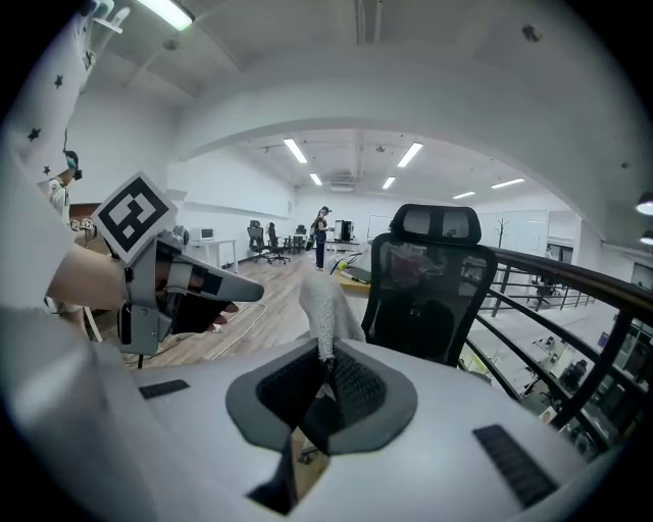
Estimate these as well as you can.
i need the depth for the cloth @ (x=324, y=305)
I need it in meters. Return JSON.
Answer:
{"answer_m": 0.12}
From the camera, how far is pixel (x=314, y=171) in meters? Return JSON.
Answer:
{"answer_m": 4.61}
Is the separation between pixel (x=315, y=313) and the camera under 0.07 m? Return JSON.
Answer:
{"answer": false}
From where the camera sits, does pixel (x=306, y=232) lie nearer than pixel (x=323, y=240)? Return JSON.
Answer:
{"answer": false}
